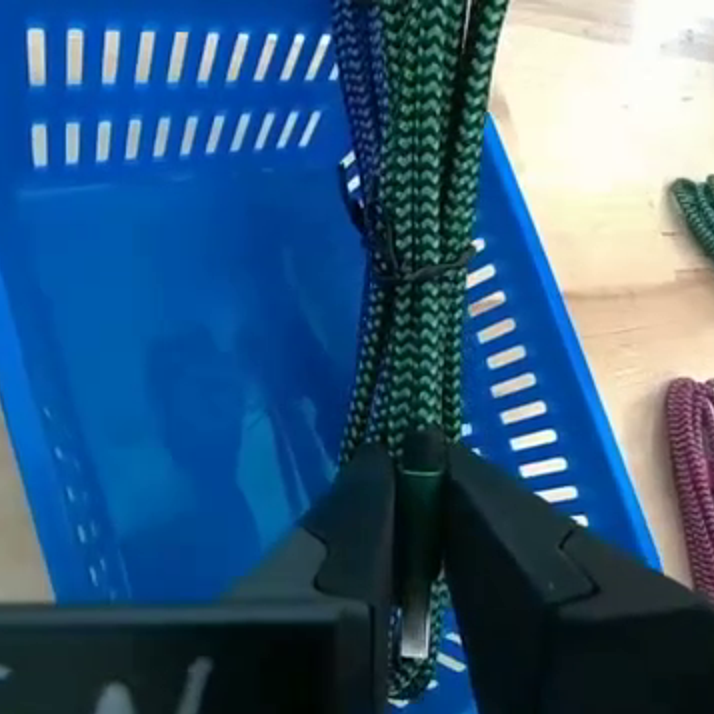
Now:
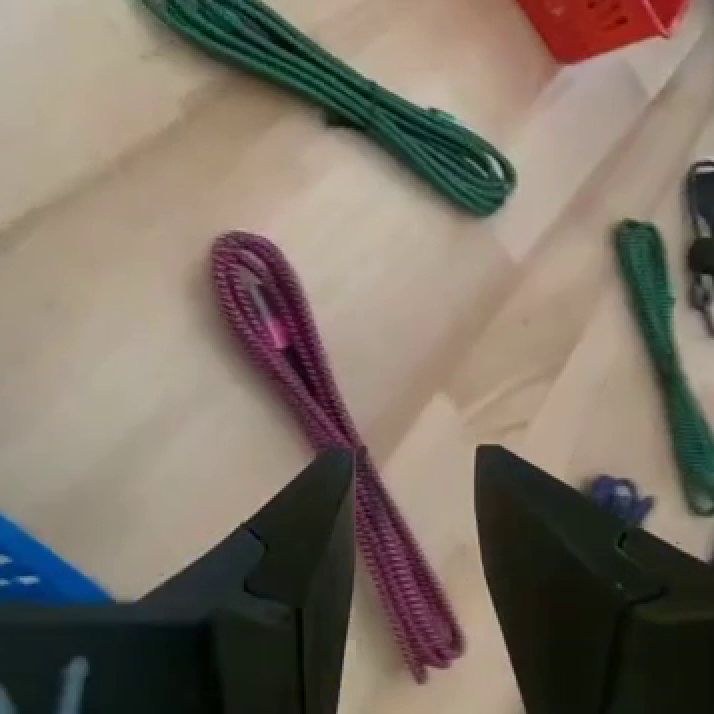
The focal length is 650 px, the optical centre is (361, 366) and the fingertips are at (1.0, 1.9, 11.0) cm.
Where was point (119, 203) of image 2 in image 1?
[617, 317]
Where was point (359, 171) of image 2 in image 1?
out of view
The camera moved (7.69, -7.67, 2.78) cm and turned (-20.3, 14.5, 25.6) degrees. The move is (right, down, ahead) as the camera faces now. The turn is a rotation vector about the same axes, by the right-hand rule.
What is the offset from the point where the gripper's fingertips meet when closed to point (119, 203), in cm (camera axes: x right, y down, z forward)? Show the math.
Same point in image 1: (617, 317)
Lens distortion: small
Without the rotation = (617, 317) rotated by (20.3, -14.5, -25.6) degrees = (362, 6)
Parallax in x = 362 - 119 = 243 px
Pixels from centre = 362 - 361 = 1 px
Depth = (focal length · move right - pixels from centre · move ahead) / parallax = (650 · 7.69 - 1 · 2.78) / 243 = (4998.5 - 2.78) / 243 = 4995.72 / 243 = 20.6 cm
Right of the camera = (x - centre x) · depth / focal length = (119 - 361) · 20.6 / 650 = -7.7 cm
Down from the camera = (y - centre y) · depth / focal length = (203 - 366) · 20.6 / 650 = -5.2 cm
Offset = (right, down, depth) - fingertips = (-7.7, -5.2, 20.6) - (1.0, 1.9, 11.0) = (-8.7, -7.1, 9.6) cm
If I closed now, would that point be between the fingertips? no
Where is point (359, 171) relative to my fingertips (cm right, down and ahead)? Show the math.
Same point in image 1: out of view, so can't triangulate
Estimated depth ≈ 26.0 cm
Right of the camera = (x - centre x) · depth / focal length = (359 - 361) · 26.0 / 650 = -0.1 cm
Down from the camera = (y - centre y) · depth / focal length = (171 - 366) · 26.0 / 650 = -7.8 cm
Offset = (right, down, depth) - fingertips = (-0.1, -7.8, 26.0) - (1.0, 1.9, 11.0) = (-1.1, -9.7, 15.0) cm
If I closed now, would that point be between the fingertips? no
